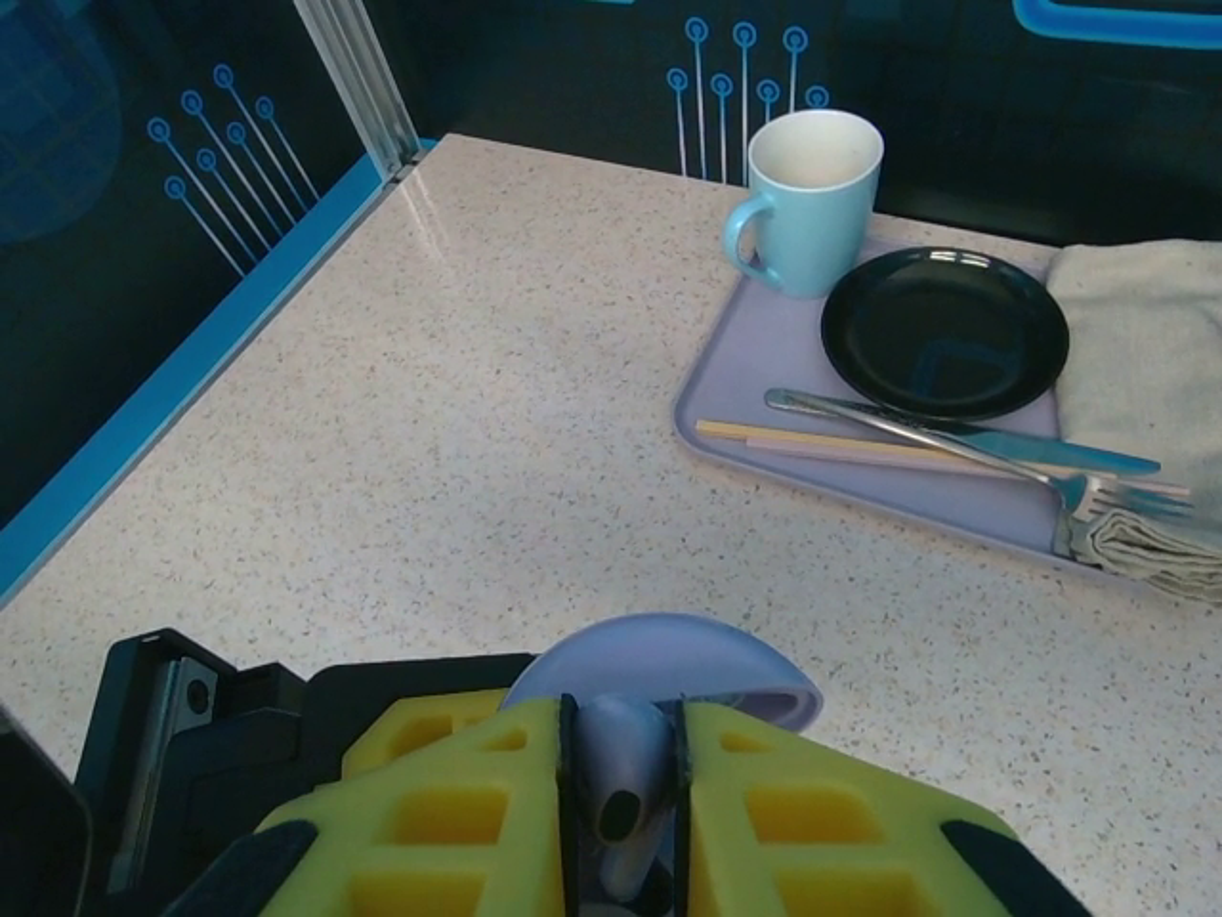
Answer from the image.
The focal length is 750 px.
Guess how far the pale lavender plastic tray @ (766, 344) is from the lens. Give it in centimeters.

about 52.0 centimeters

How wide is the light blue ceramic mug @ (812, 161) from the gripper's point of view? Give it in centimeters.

about 8.0 centimeters

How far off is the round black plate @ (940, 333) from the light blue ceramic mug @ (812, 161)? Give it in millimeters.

about 142 millimeters

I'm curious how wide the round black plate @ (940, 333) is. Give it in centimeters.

about 15.0 centimeters

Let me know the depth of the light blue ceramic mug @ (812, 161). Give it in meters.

about 0.497 meters

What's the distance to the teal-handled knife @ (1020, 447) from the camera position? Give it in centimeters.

about 43.3 centimeters

